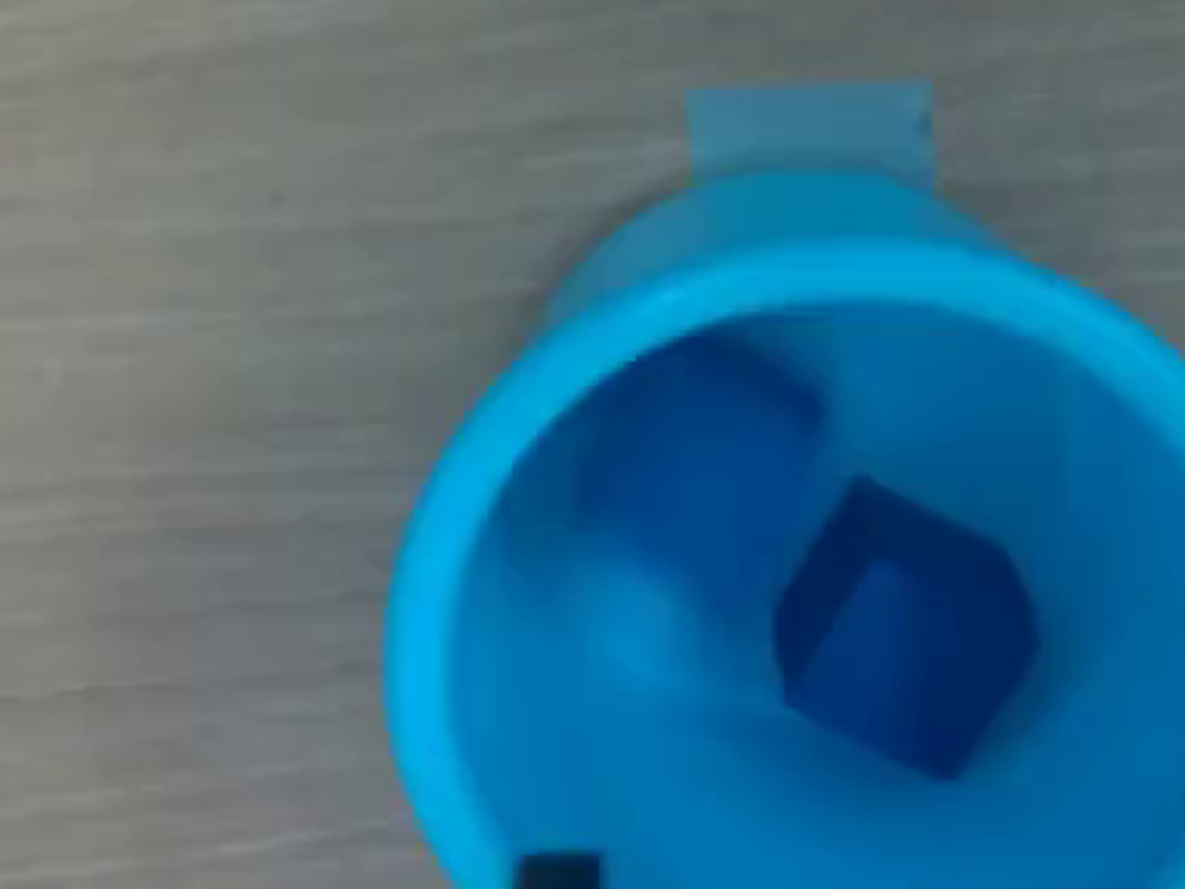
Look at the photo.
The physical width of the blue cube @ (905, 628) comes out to 0.034 meters.
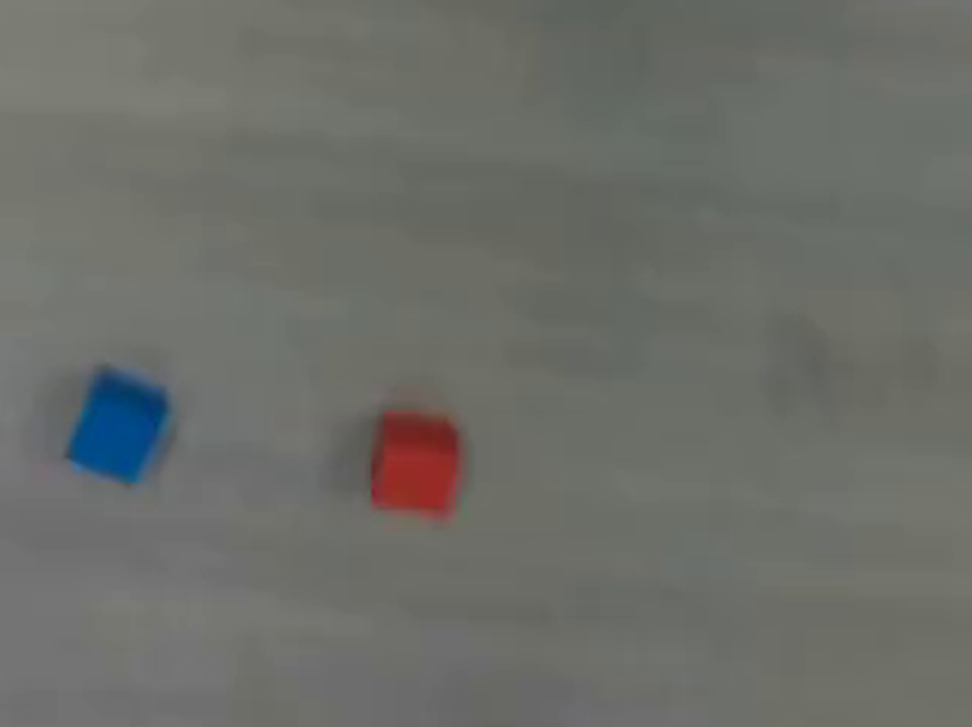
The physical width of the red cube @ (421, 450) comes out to 0.028 meters.
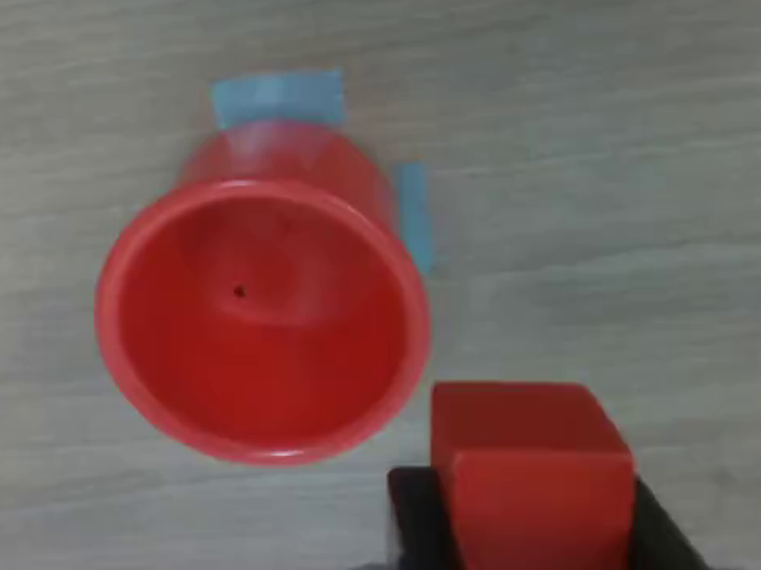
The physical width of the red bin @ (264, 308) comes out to 0.104 meters.
